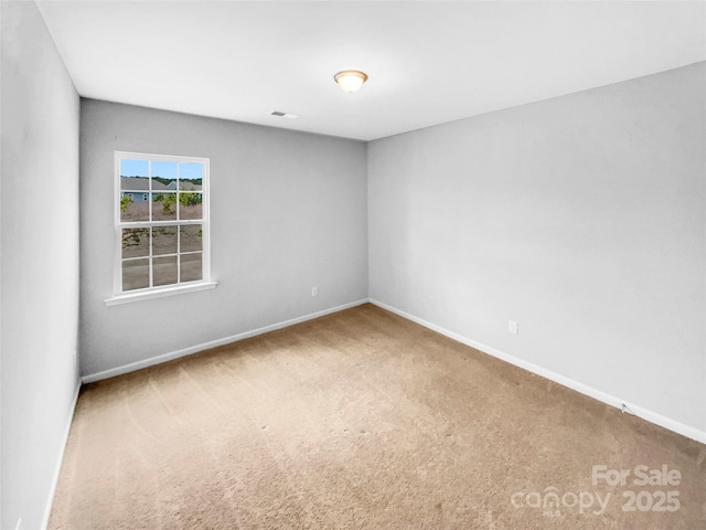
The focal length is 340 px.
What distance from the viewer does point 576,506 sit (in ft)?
6.00

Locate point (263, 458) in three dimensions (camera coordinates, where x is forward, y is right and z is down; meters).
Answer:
(2.17, -0.58, 1.25)

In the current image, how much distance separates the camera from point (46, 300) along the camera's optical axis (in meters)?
1.82

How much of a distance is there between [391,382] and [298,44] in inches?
107

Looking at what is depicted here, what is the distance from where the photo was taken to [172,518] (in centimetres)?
176

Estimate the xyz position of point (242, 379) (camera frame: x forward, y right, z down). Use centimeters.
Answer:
(316, -104, 107)

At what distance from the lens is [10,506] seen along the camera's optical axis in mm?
1227

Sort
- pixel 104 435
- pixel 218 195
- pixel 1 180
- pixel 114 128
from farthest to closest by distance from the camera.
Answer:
pixel 218 195, pixel 114 128, pixel 104 435, pixel 1 180

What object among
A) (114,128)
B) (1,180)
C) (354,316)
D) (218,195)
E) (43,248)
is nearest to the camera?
(1,180)

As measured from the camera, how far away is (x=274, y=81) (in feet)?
8.42

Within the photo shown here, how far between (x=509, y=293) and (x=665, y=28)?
2.25m

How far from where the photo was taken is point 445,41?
1.96 meters

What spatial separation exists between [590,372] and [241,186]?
392cm

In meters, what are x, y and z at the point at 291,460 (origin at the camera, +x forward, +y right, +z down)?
(2.15, -0.39, 1.25)

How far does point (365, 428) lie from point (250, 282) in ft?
7.64

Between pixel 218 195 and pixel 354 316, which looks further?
pixel 354 316

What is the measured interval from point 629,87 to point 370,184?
3.15 m

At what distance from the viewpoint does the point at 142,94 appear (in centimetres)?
283

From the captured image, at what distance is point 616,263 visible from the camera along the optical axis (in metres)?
2.66

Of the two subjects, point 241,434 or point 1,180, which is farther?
point 241,434

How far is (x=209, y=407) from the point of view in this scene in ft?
8.95

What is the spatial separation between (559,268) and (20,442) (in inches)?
144
